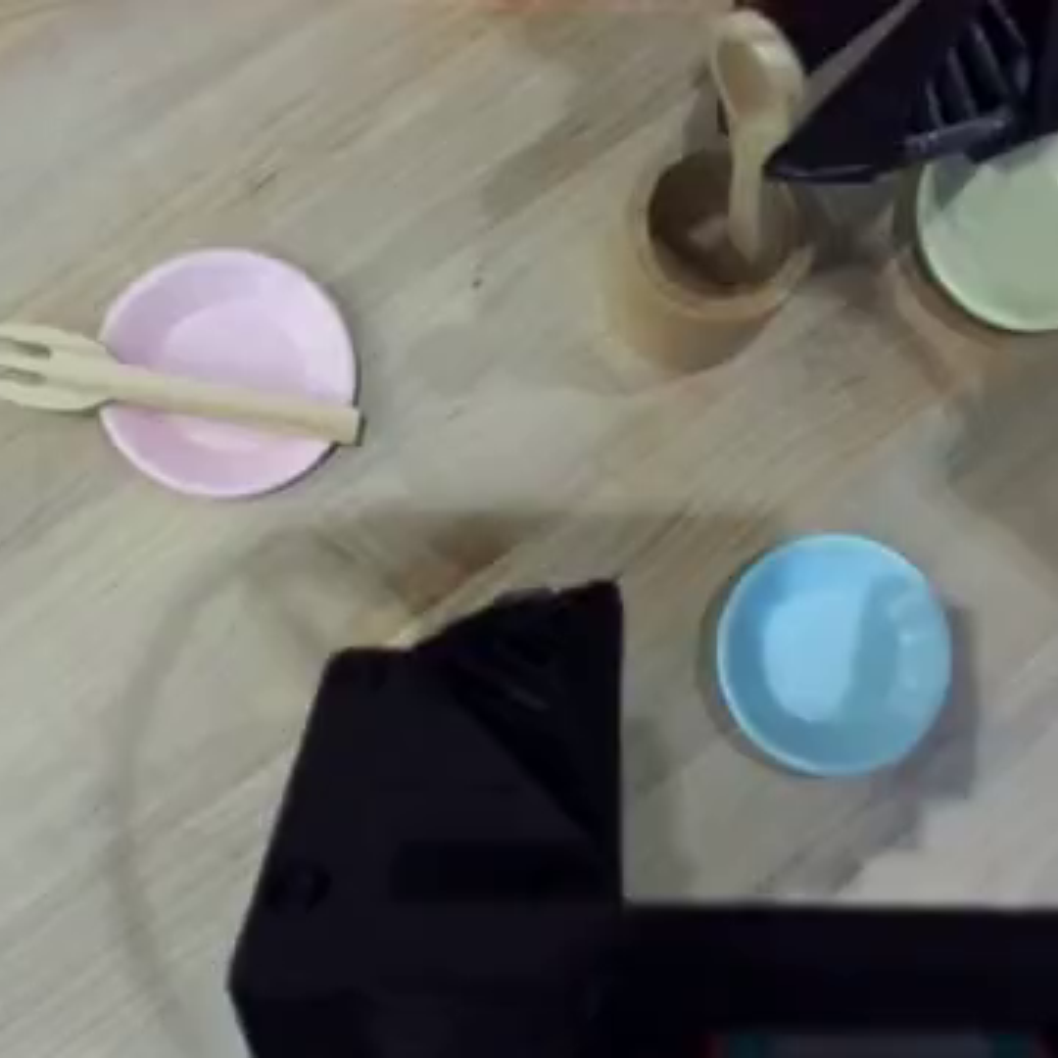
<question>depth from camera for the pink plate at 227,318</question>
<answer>13.5 inches</answer>
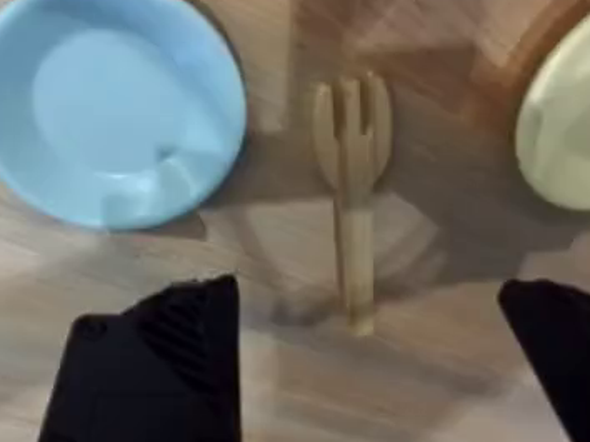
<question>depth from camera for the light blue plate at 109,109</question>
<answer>7.2 inches</answer>
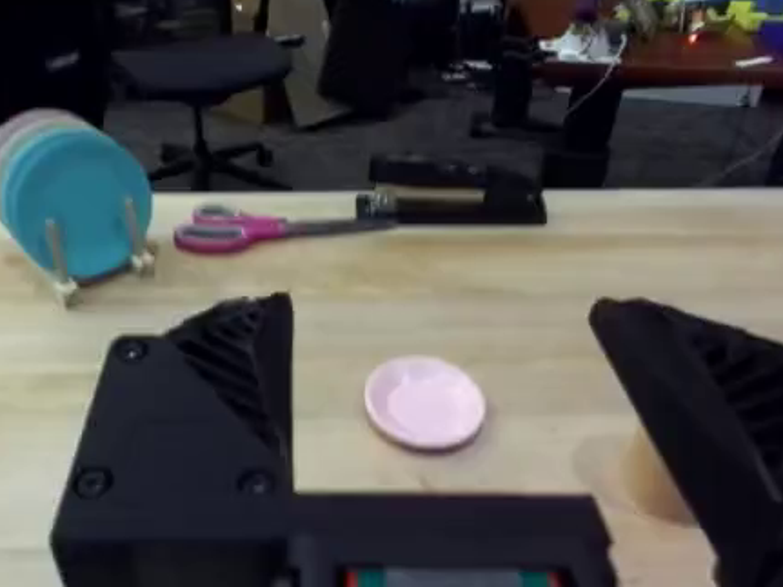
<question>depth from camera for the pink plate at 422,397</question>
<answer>17.7 inches</answer>
